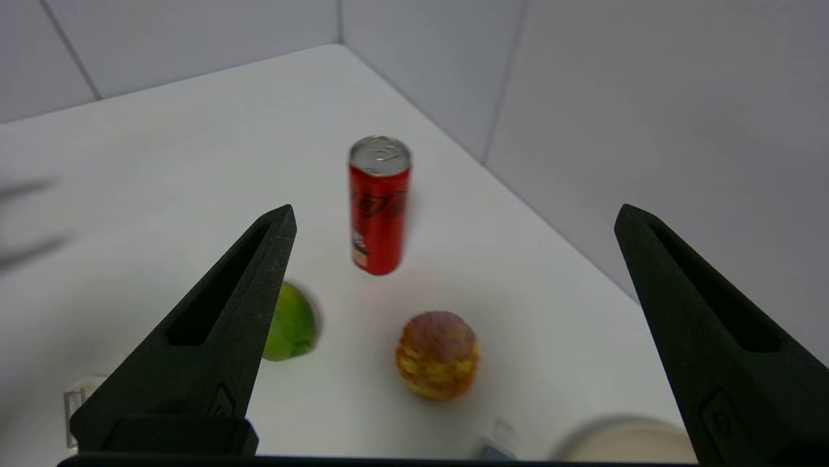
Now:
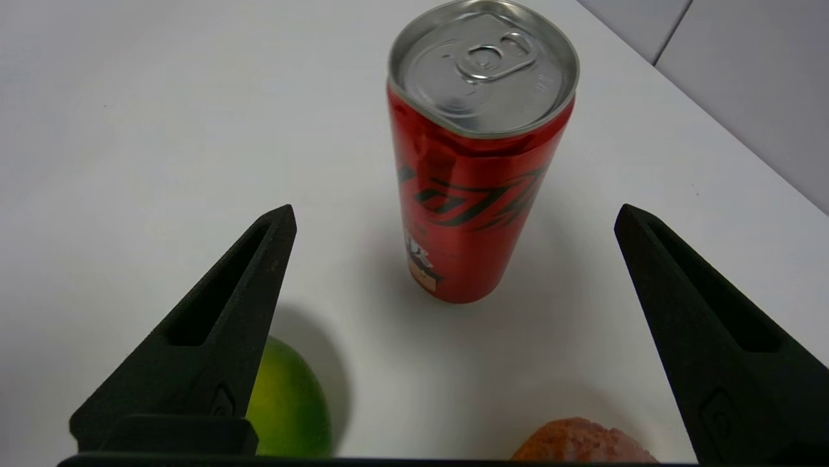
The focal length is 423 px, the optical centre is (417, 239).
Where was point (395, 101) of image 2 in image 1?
[351, 166]
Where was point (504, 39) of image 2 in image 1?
[388, 148]
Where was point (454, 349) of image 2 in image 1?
[378, 300]
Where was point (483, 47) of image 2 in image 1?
[380, 150]
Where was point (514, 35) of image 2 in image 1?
[391, 147]
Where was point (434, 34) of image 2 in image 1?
[363, 146]
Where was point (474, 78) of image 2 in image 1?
[377, 159]
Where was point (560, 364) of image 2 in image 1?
[433, 306]
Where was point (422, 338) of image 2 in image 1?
[360, 295]
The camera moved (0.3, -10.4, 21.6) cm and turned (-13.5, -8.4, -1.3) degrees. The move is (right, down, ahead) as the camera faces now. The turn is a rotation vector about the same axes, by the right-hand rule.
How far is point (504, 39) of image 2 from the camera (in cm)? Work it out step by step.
In image 1: (388, 148)
Lens distortion: small
With the camera's turn undone = (388, 148) rotated by (13.5, 8.4, 1.3) degrees = (454, 36)
Parallax in x = 454 - 504 = -50 px
Pixels from centre = 454 - 417 = 37 px
Depth = (focal length * move right - pixels from centre * move ahead) / parallax = (423 * 0.3 - 37 * 21.6) / (-50) = (126.9 - 799.2) / (-50) = -672.3 / (-50) = 13.4 cm
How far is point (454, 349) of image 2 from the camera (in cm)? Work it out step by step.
In image 1: (378, 300)
Lens distortion: small
With the camera's turn undone = (378, 300) rotated by (13.5, 8.4, 1.3) degrees = (440, 199)
Parallax in y = 199 - 349 = -150 px
Pixels from centre = 199 - 239 = -40 px
Depth = (focal length * move down - pixels from centre * move ahead) / parallax = (423 * (-10.4) - (-40) * 21.6) / (-150) = (-4399.2 - (-864)) / (-150) = -3535.2 / (-150) = 23.6 cm
